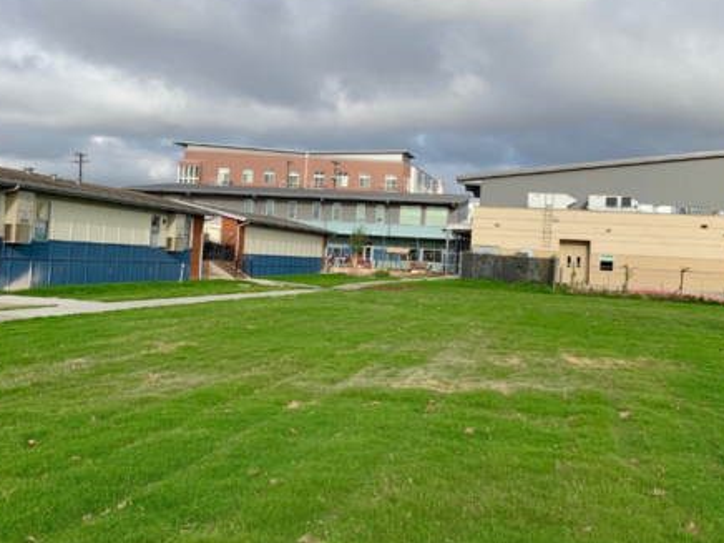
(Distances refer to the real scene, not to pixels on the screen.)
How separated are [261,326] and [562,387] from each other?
8.05 metres

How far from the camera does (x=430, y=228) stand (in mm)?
72607

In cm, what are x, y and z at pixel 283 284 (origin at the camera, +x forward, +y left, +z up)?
(3678, 408, -66)

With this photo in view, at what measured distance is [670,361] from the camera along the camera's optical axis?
12.8 meters

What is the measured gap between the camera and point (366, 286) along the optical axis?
1472 inches

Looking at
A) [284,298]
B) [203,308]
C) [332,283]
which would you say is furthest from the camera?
[332,283]

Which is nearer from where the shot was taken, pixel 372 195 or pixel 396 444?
pixel 396 444

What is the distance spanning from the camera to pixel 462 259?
50.8m

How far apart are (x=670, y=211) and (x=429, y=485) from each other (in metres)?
54.1

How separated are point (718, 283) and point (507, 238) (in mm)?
15700

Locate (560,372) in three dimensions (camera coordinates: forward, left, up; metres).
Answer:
(11.06, -3.24, -1.65)

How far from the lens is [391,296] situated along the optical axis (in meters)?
28.4

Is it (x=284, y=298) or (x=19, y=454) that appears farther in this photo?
(x=284, y=298)

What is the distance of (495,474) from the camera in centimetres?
588

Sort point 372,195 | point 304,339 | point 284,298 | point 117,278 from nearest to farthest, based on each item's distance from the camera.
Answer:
1. point 304,339
2. point 284,298
3. point 117,278
4. point 372,195

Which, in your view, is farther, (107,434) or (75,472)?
(107,434)

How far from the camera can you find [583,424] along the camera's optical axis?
7669 mm

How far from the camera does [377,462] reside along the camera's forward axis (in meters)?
6.10

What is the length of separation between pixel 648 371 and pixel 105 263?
962 inches

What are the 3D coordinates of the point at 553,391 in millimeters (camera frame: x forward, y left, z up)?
(9520, -2689, -1667)

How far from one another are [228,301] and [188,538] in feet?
63.1

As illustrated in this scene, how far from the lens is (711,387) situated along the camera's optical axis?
33.3ft

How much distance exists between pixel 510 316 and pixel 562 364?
9.83 metres
